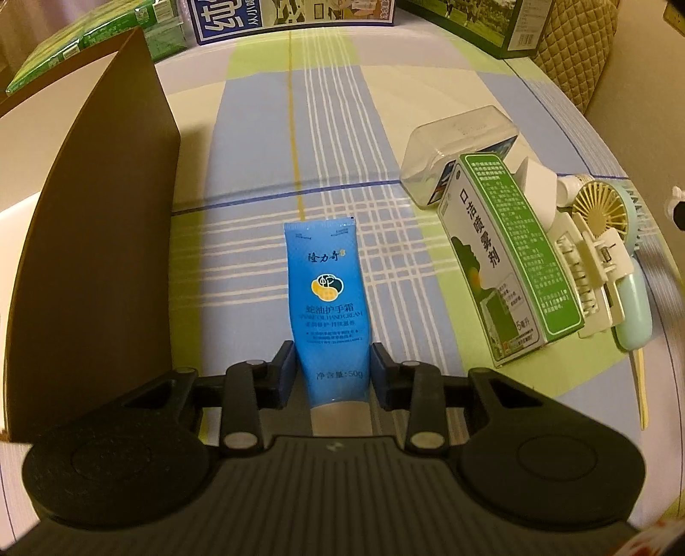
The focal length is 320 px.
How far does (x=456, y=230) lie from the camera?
19.0 cm

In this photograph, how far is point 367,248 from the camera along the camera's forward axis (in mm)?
199

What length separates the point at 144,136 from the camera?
16.2cm

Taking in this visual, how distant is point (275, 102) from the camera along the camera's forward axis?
0.264 m

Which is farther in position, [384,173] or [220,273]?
[384,173]

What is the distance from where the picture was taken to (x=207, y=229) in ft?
0.668

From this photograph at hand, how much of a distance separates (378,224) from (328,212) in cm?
3.4

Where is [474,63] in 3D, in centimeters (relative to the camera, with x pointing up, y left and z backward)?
(26.8, -17.9, -31.9)

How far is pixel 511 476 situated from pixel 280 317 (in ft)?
0.491

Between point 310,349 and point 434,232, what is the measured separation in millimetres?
115

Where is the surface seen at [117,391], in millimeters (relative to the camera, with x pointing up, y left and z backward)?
(-48, 87, -99)

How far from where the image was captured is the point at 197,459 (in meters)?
0.051

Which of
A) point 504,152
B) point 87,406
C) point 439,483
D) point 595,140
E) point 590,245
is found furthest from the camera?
point 595,140

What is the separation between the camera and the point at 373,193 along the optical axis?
0.717ft

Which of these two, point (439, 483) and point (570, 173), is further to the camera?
point (570, 173)

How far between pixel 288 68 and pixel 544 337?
1.105ft

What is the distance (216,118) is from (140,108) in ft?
0.360

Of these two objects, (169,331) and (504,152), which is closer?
(169,331)

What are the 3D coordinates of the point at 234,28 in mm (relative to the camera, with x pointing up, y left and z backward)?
(329, 137, -323)

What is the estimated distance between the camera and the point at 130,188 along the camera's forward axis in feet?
0.469

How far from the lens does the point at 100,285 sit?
0.342 feet

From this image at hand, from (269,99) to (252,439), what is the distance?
0.288 meters

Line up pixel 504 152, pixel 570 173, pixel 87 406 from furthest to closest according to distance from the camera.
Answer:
1. pixel 570 173
2. pixel 504 152
3. pixel 87 406
